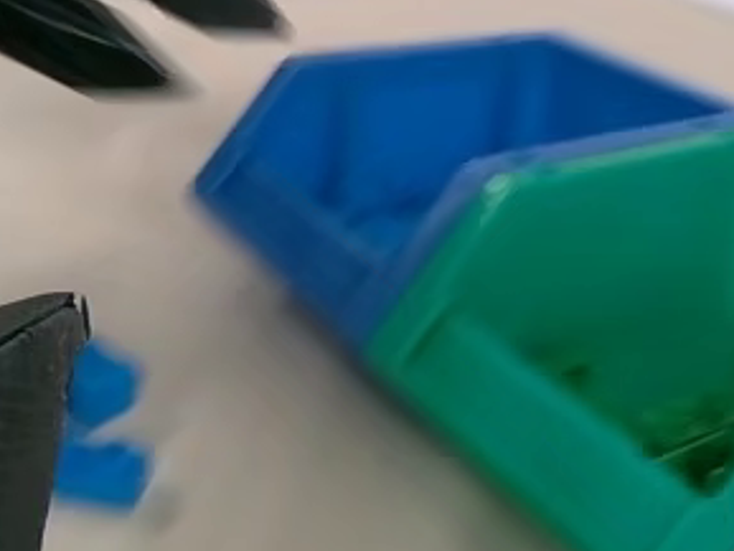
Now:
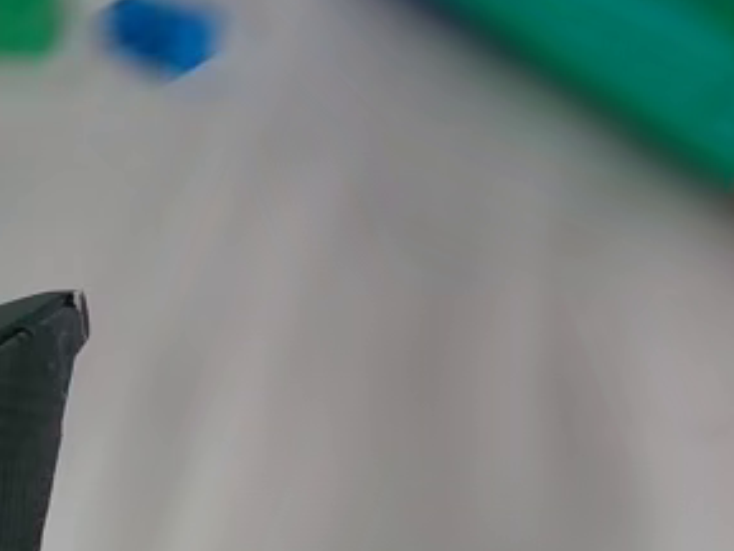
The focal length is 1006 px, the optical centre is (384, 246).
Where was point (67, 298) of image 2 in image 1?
on the gripper
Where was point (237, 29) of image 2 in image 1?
[159, 380]
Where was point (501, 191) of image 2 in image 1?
out of view
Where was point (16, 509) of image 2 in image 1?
on the gripper
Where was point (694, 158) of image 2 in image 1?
out of view
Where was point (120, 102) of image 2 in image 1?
hidden
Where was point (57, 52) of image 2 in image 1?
out of view
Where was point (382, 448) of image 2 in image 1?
out of view
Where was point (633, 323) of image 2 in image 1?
out of view
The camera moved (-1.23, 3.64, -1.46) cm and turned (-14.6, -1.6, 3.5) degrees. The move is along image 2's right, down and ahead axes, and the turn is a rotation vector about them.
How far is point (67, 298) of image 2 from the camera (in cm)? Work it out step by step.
In image 1: it moves with the camera, so can't triangulate
Depth: about 9.1 cm
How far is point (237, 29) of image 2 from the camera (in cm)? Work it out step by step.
In image 1: (159, 380)
Lens distortion: small
Without the rotation = (159, 380) rotated by (14.6, 1.6, -3.5) degrees = (190, 135)
Parallax in y = 135 - 29 = 106 px
Pixels from centre = 135 - 246 = -111 px
Depth = (focal length * move down - pixels from centre * move ahead) / parallax = (1006 * 3.64 - (-111) * (-1.46)) / 106 = (3661.84 - 162.06) / 106 = 3499.78 / 106 = 33.0 cm
